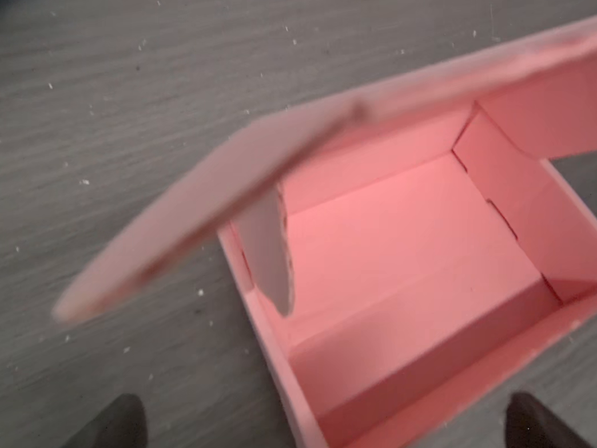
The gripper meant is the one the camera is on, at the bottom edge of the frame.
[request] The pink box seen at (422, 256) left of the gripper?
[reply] No.
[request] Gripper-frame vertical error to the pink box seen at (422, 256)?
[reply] Down by 1.0 inches.
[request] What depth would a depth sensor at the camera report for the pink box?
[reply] 7.8 inches.
